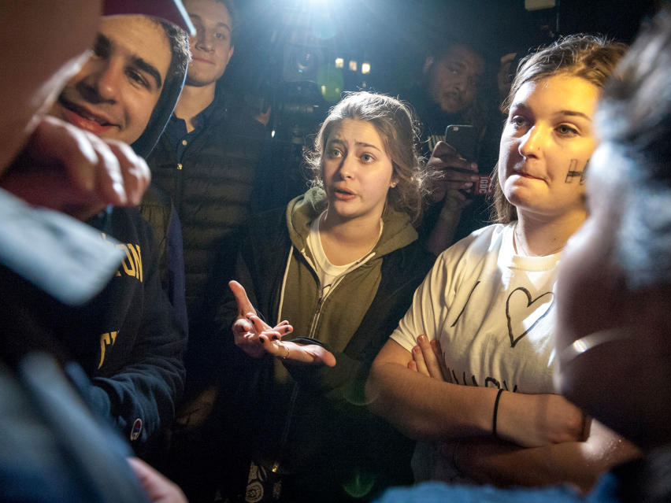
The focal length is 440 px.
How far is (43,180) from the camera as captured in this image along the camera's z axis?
15.6 inches

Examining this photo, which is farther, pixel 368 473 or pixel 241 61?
pixel 241 61

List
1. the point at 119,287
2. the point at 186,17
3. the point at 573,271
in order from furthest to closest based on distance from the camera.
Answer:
1. the point at 119,287
2. the point at 186,17
3. the point at 573,271

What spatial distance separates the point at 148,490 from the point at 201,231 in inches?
32.1

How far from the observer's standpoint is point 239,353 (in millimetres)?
1082

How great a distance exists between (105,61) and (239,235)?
0.62 metres

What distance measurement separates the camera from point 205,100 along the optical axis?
3.86ft

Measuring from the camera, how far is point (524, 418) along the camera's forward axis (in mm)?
702

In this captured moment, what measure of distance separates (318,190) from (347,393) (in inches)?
22.0

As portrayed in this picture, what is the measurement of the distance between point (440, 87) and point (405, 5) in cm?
74

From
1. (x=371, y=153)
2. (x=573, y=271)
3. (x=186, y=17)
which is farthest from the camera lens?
(x=371, y=153)

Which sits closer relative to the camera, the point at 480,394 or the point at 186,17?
the point at 186,17

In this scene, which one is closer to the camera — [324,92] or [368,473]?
[368,473]

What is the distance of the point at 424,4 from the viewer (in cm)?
197

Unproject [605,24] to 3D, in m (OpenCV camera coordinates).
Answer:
(0.85, -0.71, 1.34)

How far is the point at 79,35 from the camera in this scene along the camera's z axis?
349mm

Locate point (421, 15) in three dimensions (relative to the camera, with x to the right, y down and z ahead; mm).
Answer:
(377, -1032, 1893)

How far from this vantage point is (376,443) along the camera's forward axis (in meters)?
1.00

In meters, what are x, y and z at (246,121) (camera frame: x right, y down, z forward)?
(-0.25, -0.36, 1.22)

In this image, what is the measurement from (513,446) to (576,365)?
0.39m

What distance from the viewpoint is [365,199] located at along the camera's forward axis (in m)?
1.18

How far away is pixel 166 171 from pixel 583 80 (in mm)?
902

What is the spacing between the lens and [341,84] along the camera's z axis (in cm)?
124
